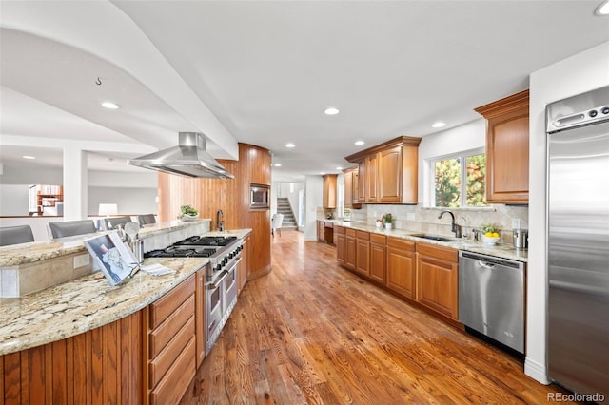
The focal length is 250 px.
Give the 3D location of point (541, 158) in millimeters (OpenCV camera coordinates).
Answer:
(1783, -332, 1885)

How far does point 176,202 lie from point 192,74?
268 cm

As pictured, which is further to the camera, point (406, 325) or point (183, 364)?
point (406, 325)

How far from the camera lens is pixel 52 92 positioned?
163 cm

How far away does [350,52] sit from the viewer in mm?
1712

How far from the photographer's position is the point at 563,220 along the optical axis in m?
1.70

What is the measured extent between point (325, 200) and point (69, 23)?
796cm

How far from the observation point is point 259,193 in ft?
15.2

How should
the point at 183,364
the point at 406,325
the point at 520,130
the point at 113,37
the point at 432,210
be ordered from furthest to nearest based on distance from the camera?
the point at 432,210 → the point at 406,325 → the point at 520,130 → the point at 183,364 → the point at 113,37

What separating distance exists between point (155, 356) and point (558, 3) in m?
2.80

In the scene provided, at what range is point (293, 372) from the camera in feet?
6.42

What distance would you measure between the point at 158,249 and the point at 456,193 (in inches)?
148

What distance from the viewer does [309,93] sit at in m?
2.37

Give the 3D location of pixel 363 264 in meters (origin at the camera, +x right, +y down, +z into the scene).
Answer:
(1.00, 1.06, 4.28)

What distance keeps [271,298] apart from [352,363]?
65.2 inches

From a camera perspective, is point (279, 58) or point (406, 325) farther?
point (406, 325)

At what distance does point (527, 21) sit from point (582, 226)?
4.28 ft

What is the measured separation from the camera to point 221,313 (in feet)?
8.13

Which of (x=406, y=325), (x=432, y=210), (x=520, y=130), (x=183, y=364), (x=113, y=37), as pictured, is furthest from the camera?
(x=432, y=210)

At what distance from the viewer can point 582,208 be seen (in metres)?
1.61

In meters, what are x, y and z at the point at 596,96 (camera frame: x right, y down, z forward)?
(1.84, -0.67, 1.58)

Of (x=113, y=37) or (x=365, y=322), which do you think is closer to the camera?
(x=113, y=37)

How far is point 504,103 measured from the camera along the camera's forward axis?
237cm
